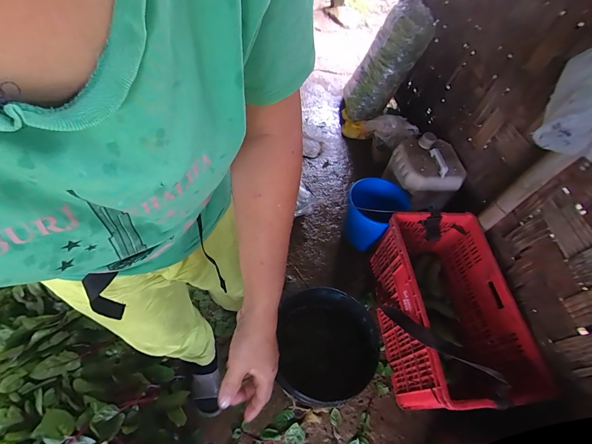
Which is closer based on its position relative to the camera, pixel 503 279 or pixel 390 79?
pixel 503 279

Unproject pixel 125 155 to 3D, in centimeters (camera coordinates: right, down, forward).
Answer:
(-10.8, -4.2, 18.9)

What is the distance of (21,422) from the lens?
67.9cm

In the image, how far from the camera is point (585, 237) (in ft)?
2.484

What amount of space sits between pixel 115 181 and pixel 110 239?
68mm

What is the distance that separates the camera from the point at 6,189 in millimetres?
167

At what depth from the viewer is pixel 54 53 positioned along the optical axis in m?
0.138

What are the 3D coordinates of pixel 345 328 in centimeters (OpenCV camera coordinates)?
(15.4, 32.8, 92.1)

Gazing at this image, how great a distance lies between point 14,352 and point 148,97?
1.023 meters

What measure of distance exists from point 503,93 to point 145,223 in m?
1.518

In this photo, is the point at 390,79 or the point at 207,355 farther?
the point at 390,79

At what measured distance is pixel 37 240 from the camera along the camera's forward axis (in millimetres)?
195

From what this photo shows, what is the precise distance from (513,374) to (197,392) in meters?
0.997

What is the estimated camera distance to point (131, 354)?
888mm

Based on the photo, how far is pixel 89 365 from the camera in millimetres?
812

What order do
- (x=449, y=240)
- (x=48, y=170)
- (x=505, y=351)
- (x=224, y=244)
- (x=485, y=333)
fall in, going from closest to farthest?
1. (x=48, y=170)
2. (x=224, y=244)
3. (x=505, y=351)
4. (x=485, y=333)
5. (x=449, y=240)

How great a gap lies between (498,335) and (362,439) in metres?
0.576

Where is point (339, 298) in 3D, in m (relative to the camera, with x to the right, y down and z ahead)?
(0.138, 0.241, 0.943)

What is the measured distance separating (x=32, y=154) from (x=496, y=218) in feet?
3.987

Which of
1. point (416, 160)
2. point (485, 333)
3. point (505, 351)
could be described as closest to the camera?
point (505, 351)

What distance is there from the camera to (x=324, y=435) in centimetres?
99.7

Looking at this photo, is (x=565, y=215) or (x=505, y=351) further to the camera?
(x=505, y=351)

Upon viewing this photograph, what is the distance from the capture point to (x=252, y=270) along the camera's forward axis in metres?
0.352
